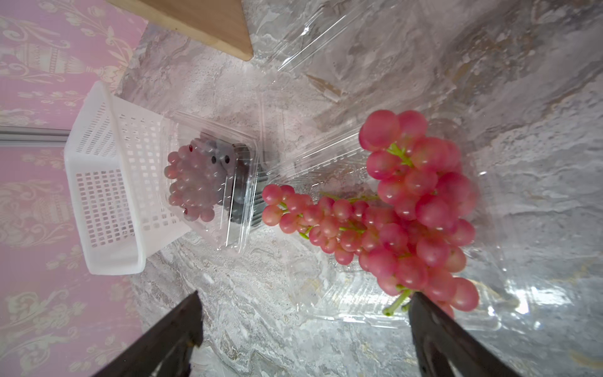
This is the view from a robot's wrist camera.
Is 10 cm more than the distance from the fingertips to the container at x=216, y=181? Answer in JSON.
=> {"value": false}
